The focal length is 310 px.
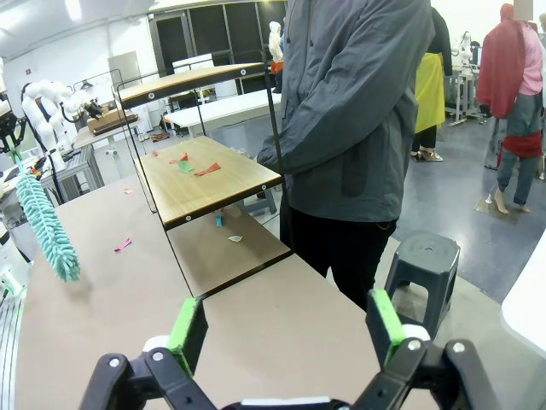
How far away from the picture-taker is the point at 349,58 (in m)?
0.44

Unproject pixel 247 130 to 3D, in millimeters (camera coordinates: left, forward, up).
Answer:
(318, 3784, 1042)

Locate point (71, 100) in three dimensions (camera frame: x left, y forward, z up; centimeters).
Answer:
(155.4, 189.4, 86.4)

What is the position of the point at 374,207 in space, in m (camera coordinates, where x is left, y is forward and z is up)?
(-0.217, 0.630, 0.012)

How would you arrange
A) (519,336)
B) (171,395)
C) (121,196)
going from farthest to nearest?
(121,196) > (519,336) > (171,395)

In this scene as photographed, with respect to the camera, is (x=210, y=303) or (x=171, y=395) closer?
(x=171, y=395)

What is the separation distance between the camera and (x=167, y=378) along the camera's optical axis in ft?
0.28

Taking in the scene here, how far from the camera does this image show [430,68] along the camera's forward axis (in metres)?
2.15

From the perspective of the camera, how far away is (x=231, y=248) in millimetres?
619

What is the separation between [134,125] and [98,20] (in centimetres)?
435.7

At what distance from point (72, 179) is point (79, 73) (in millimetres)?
3922

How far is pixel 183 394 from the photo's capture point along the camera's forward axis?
0.08 meters

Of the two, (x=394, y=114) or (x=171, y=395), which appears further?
(x=394, y=114)

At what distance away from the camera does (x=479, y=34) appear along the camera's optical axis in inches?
127.73

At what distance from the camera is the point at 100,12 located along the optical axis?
4.13m

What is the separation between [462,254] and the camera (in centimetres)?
150.8

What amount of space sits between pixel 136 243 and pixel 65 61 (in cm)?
589.9

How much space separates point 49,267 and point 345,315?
0.72m

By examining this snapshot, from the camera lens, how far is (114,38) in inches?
186.76

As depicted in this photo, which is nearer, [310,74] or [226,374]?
[226,374]

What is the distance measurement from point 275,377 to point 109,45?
6.42m

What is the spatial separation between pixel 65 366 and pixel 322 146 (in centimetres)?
58.7

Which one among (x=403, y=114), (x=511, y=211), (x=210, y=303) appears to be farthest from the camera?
(x=511, y=211)
